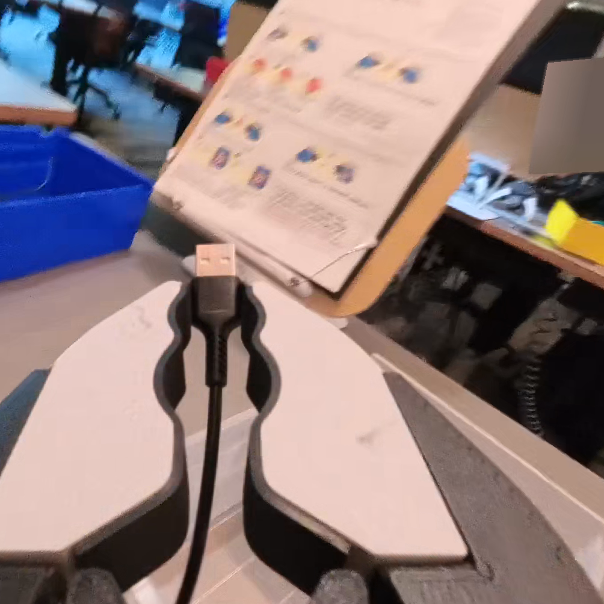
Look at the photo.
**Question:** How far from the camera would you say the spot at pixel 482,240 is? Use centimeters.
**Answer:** 180.1 cm

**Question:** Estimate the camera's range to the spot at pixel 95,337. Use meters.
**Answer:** 0.097 m

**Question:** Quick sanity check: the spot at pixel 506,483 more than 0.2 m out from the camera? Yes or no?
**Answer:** no

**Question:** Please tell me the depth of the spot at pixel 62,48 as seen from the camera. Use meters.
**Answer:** 3.159 m

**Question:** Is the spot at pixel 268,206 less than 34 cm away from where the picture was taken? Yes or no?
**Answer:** no

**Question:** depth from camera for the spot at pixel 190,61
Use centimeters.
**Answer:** 452.5 cm

